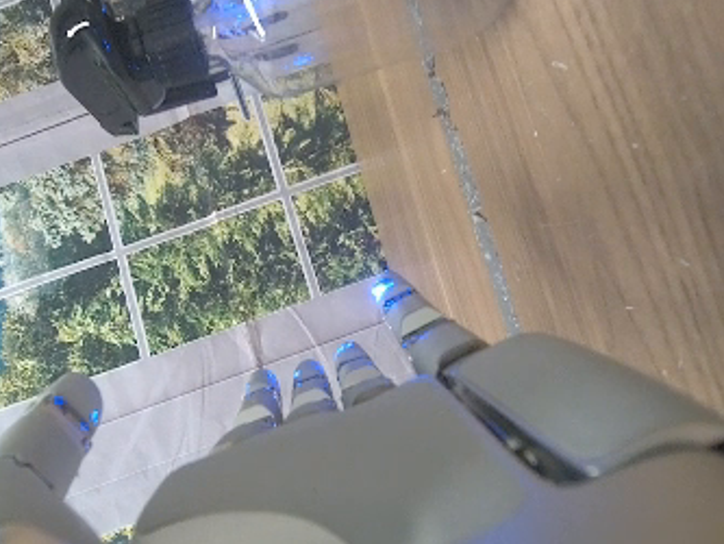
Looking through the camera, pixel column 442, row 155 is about 32.2 centimeters away.
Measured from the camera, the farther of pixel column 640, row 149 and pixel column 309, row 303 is pixel column 309, row 303.
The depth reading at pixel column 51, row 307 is 49.6 centimeters.
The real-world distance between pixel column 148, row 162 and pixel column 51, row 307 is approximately 18.9 centimeters.
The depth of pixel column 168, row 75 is 19.5 centimeters.
